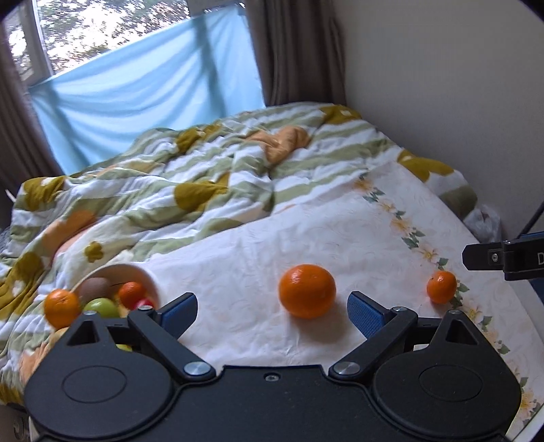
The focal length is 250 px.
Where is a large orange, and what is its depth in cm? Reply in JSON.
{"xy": [307, 291], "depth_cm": 23.3}
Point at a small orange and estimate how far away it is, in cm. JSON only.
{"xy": [441, 286], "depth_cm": 22.0}
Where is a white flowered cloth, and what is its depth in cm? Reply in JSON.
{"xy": [289, 238], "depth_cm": 33.1}
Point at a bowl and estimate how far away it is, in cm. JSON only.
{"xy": [136, 272], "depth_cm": 28.9}
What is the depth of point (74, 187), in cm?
70.7
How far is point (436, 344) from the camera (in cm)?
6.6
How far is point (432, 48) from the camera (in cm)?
53.2
